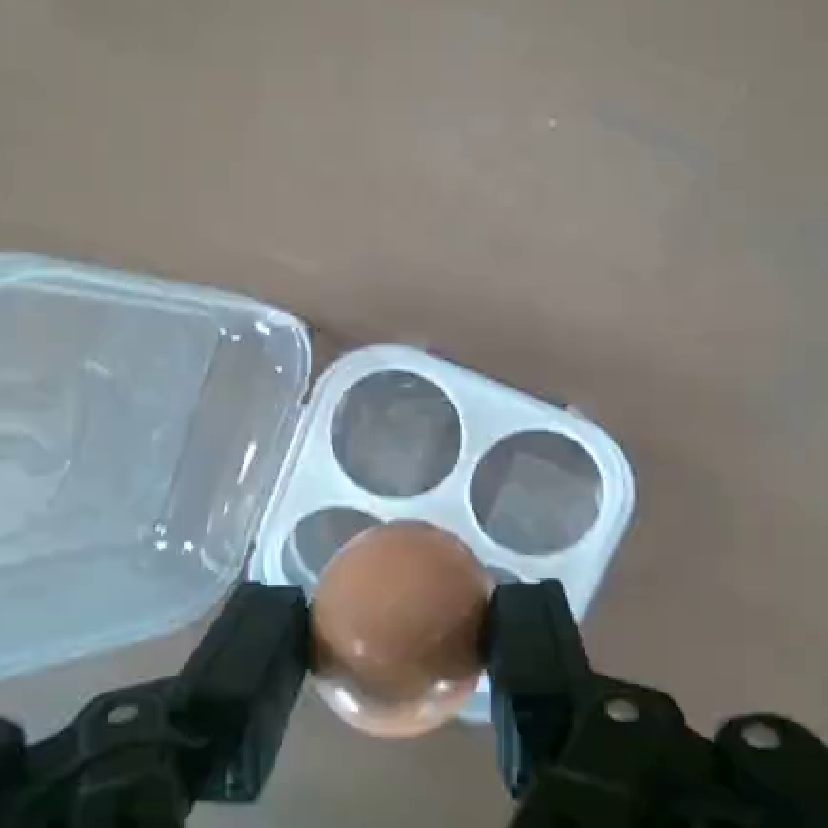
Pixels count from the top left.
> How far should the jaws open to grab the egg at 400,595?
30 millimetres
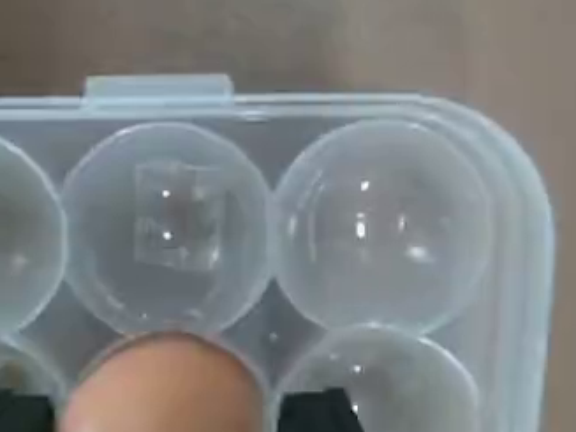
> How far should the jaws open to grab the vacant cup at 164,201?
46 millimetres
